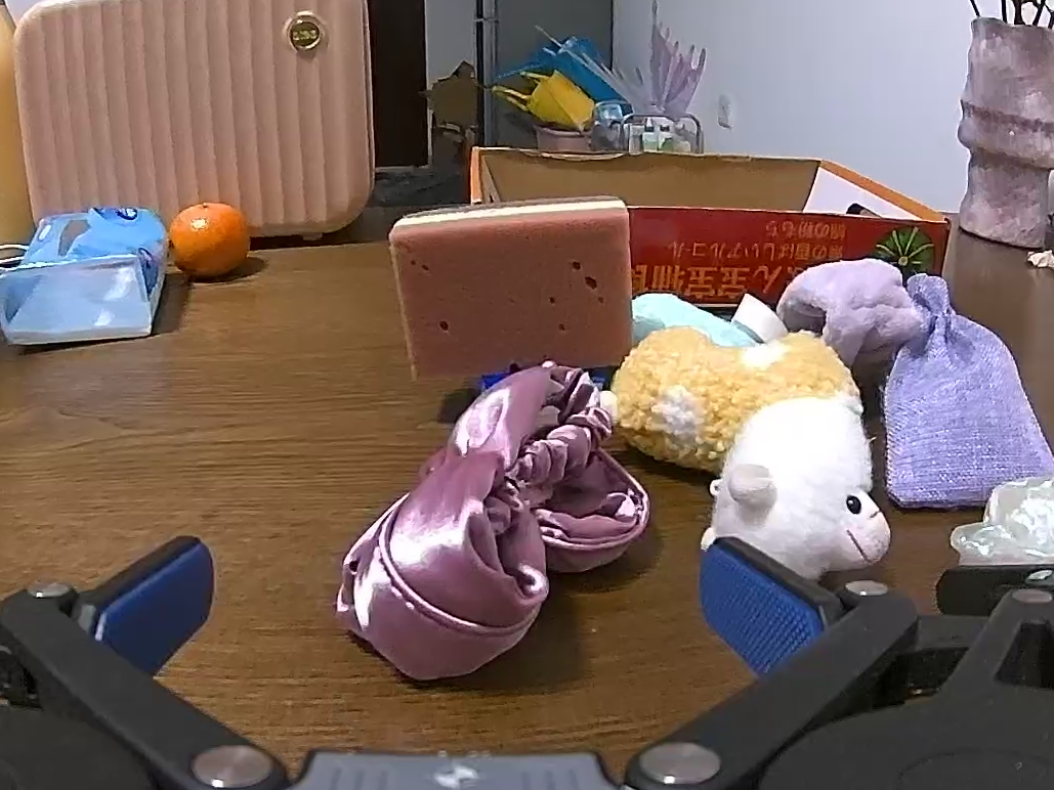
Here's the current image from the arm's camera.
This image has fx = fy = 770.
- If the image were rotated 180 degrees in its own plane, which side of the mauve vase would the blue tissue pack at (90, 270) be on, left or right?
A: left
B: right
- B
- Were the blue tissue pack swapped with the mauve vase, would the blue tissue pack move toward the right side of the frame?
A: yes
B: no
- A
